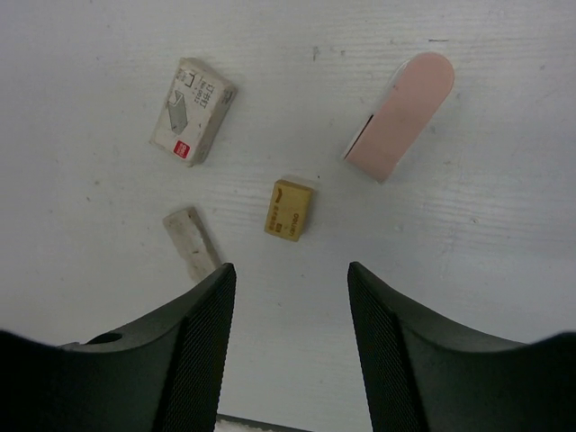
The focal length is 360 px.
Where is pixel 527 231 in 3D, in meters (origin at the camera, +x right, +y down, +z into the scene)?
(0.130, 0.006, 0.196)

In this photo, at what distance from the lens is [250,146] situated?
0.21m

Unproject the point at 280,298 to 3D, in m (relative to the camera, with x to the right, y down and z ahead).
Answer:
(-0.010, 0.052, 0.241)

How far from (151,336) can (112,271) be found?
0.718 ft

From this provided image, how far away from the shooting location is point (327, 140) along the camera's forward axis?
0.668 ft

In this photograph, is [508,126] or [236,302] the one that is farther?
[236,302]

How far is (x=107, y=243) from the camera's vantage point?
25.8 centimetres

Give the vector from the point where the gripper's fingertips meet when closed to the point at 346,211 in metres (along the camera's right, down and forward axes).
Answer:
(0.033, -0.024, 0.064)

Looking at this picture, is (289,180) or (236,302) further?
(236,302)

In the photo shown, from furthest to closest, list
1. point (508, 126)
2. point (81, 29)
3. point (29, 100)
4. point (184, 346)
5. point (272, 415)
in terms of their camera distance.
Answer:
point (272, 415) > point (29, 100) > point (81, 29) > point (508, 126) > point (184, 346)

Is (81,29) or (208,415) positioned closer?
(208,415)

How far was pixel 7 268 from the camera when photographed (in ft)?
0.94

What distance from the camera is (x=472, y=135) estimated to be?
187 mm

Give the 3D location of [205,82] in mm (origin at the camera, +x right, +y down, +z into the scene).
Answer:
(-49, -76, 192)

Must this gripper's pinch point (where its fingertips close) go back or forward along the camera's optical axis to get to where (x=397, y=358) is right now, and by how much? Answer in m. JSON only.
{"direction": "back", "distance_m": 0.072}

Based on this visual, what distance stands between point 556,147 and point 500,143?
0.03m

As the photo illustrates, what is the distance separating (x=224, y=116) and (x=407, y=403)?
18.3cm

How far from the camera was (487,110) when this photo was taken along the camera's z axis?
0.18 meters

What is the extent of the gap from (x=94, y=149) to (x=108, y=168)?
1.5 cm

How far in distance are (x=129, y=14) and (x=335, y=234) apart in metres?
0.18

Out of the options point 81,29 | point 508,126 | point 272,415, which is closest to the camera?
point 508,126

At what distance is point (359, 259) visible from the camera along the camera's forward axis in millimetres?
221

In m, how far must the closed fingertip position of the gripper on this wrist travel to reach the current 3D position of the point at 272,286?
0.10

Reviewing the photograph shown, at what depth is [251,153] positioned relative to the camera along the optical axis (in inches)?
8.47

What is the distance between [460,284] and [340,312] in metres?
0.08

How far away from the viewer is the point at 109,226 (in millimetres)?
253

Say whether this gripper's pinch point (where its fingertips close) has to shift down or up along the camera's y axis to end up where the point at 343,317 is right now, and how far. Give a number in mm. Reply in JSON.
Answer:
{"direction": "down", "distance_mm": 46}
